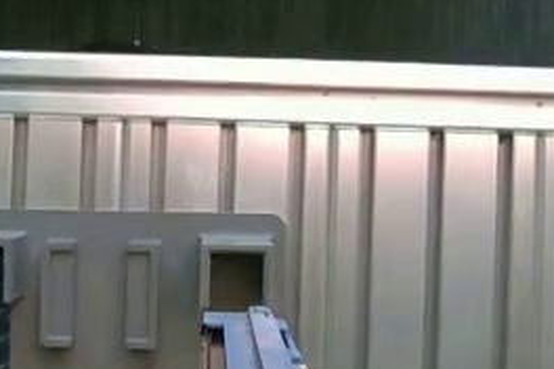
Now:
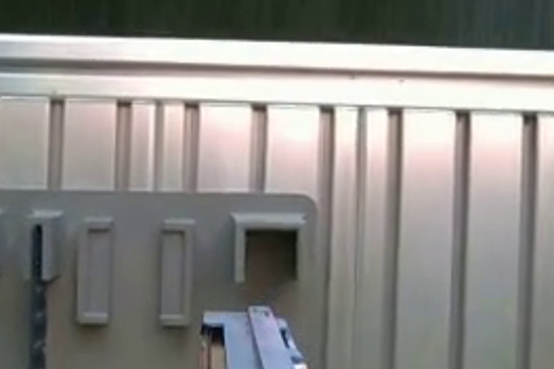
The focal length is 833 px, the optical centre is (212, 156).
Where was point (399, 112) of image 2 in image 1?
[372, 130]
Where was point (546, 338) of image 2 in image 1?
[522, 362]
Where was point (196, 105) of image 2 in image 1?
[163, 123]
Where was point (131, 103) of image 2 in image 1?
[96, 121]
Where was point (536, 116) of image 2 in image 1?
[511, 134]
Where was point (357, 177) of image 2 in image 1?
[328, 197]
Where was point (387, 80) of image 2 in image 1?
[359, 97]
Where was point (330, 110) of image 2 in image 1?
[300, 128]
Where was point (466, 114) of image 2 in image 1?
[441, 132]
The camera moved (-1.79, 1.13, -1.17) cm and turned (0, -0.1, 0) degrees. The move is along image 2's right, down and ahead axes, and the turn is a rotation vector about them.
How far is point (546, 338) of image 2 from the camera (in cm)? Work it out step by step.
Match in image 1: (522, 362)
Lens distortion: small
Corrected for the turn = (522, 362) rotated by (0, 0.1, 0) degrees = (524, 362)
Parallax in y = 362 - 338 = 24 px
Pixels from centre = 362 - 156 = 206 px
Depth = (focal length * move down - pixels from centre * move ahead) / parallax = (833 * 1.13 - 206 * (-1.17)) / 24 = (941.29 - (-241.02)) / 24 = 1182.31 / 24 = 49.3 cm
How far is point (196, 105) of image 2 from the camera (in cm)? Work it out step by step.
Match in image 1: (163, 123)
Lens distortion: small
Corrected for the turn = (163, 123) rotated by (0, 0.1, 0) degrees = (164, 123)
Parallax in x = 164 - 196 = -32 px
Pixels from centre = 164 - 212 = -48 px
Depth = (focal length * move right - pixels from centre * move ahead) / parallax = (833 * (-1.79) - (-48) * (-1.17)) / (-32) = (-1491.07 - 56.16) / (-32) = -1547.23 / (-32) = 48.4 cm
